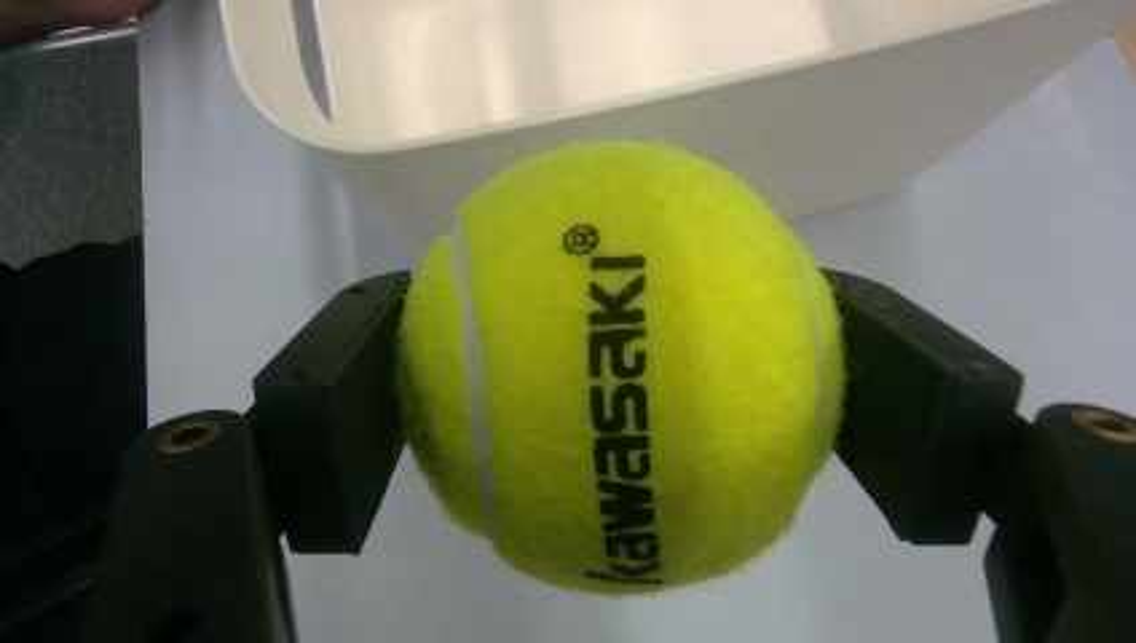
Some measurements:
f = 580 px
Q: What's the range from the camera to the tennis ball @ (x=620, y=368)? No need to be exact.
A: 7 centimetres.
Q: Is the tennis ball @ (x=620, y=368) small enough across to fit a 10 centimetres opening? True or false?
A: True
